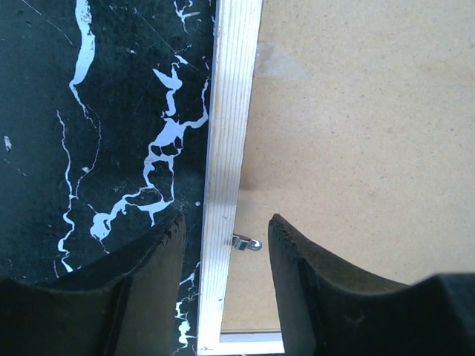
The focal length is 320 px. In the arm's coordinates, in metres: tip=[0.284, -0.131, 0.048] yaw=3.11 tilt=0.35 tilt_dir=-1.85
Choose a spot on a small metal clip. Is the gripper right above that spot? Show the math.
Small metal clip: at (243, 244)
Spot straight below the gripper: (223, 202)
Offset right in the image ≈ 0.012 m
Offset up in the image ≈ -0.035 m
Image right, in the arm's axes = (cos(yaw), sin(yaw)) = (cos(3.11), sin(3.11)) = (-1.000, 0.032)
Image up, in the arm's axes = (-sin(yaw), cos(yaw)) = (-0.032, -1.000)
Move = offset right × image right + offset up × image up = 0.012 × (-1.000, 0.032) + (-0.035) × (-0.032, -1.000) = (-0.011, 0.035) m
Goal = tip + move = (0.284, -0.131) + (-0.011, 0.035) = (0.273, -0.096) m
Length of the move = √((-0.011)² + 0.035²) = 0.037 m
Lined up (within 0.02 m)? 0.037 ≥ 0.02, so no
